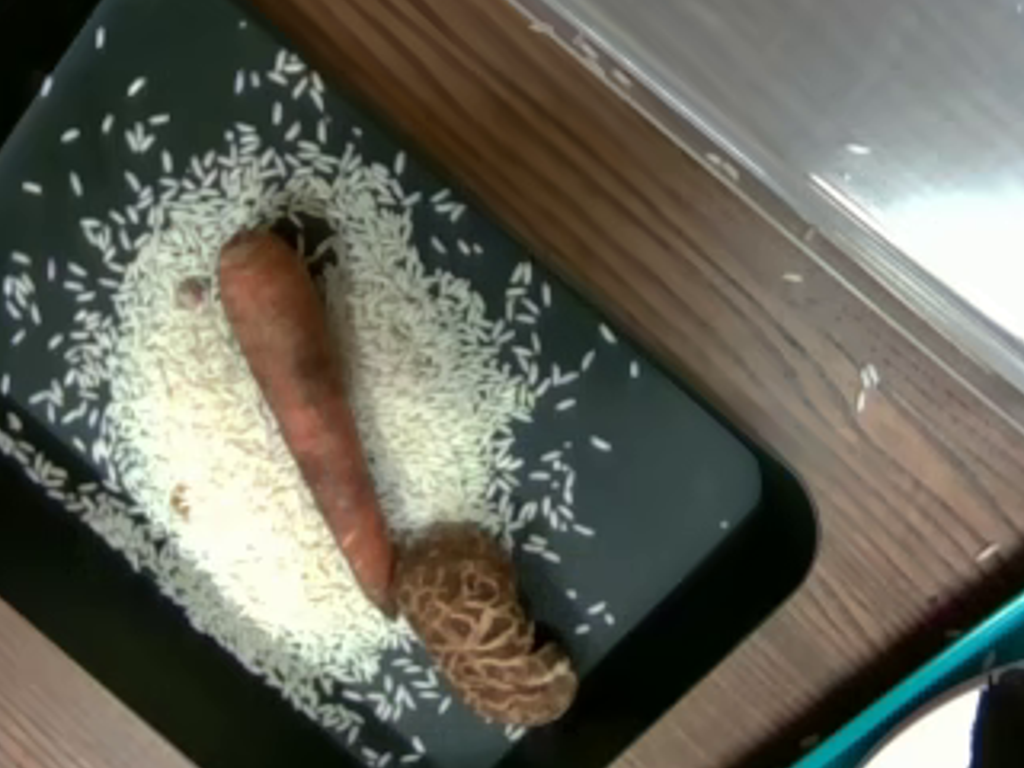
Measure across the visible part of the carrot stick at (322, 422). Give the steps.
Actual size ≈ 11.2 cm
Edge pixels: (242, 236), (390, 580)
Size in the image = √((390 - 242)² + (580 - 236)²) = 374 px
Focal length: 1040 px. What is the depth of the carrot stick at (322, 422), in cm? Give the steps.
Distance from the camera = focal length × actual size / size in the image = 1040 × 11.2 / 374 = 31.1 cm
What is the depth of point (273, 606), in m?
0.34
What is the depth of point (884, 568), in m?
0.31
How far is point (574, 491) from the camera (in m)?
0.32
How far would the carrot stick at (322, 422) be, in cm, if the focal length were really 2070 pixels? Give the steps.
Distance from the camera = focal length × actual size / size in the image = 2070 × 11.2 / 374 = 62.0 cm
